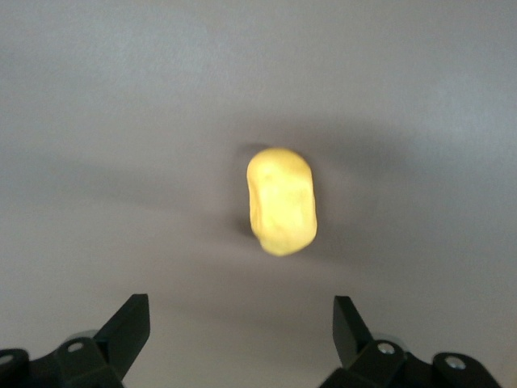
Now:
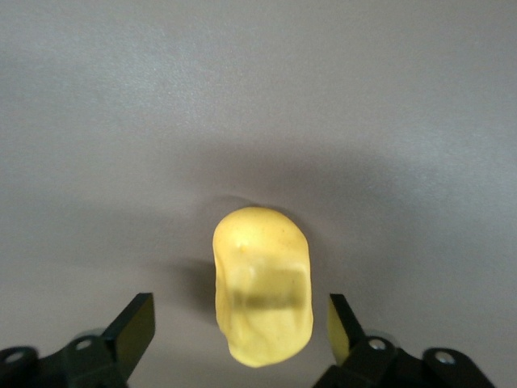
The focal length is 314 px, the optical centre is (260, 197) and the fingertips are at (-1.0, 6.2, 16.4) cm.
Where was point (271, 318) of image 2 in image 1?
[289, 220]
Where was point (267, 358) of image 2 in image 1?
[287, 248]
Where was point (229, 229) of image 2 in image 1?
[259, 163]
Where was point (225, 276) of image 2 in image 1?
[257, 194]
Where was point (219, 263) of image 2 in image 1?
[252, 186]
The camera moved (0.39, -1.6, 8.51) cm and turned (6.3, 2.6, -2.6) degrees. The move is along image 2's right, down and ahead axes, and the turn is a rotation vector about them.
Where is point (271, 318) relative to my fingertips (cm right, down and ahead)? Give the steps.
In image 1: (289, 220)
Lens distortion: small
With the camera's turn undone = (289, 220) rotated by (-6.3, -2.6, 2.6) degrees = (273, 256)
Parallax in y = 256 - 318 = -62 px
Pixels from centre = 256 - 197 = 59 px
Depth = (focal length * move down - pixels from centre * move ahead) / parallax = (314 * (-1.6) - 59 * 8.51) / (-62) = (-502.4 - 502.09) / (-62) = -1004.49 / (-62) = 16.2 cm
Right of the camera = (x - centre x) * depth / focal length = (271 - 260) * 16.2 / 314 = 0.6 cm
Down from the camera = (y - centre y) * depth / focal length = (318 - 197) * 16.2 / 314 = 6.2 cm
Offset = (right, down, depth) - fingertips = (0.6, 6.2, 16.2) - (-1.0, 6.2, 16.4) = (1.6, 0.0, -0.2) cm
Would closing now pinch that exact spot? yes
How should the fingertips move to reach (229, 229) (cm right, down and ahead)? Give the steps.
In image 1: (259, 163)
Lens distortion: small
With the camera's turn undone = (259, 163) rotated by (-6.3, -2.6, 2.6) degrees = (246, 197)
Parallax in y = 197 - 229 = -32 px
Pixels from centre = 197 - 197 = 0 px
Depth = (focal length * move down - pixels from centre * move ahead) / parallax = (314 * (-1.6) - 0 * 8.51) / (-32) = (-502.4 - 0) / (-32) = -502.4 / (-32) = 15.7 cm
Right of the camera = (x - centre x) * depth / focal length = (229 - 260) * 15.7 / 314 = -1.6 cm
Down from the camera = (y - centre y) * depth / focal length = (229 - 197) * 15.7 / 314 = 1.6 cm
Offset = (right, down, depth) - fingertips = (-1.6, 1.6, 15.7) - (-1.0, 6.2, 16.4) = (-0.6, -4.6, -0.7) cm
Would closing now pinch that exact spot? no
